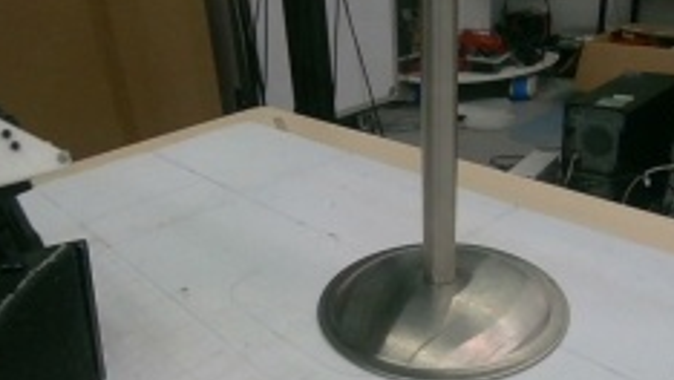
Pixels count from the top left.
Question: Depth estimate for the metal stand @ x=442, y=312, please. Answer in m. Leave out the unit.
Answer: 0.36

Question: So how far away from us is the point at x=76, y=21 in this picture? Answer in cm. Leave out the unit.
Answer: 186

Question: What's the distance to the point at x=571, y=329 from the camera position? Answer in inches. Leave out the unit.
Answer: 14

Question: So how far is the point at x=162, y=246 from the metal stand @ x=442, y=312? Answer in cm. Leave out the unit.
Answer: 24

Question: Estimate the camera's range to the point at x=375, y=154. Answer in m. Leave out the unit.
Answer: 0.63

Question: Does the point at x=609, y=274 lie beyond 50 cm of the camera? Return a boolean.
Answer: False

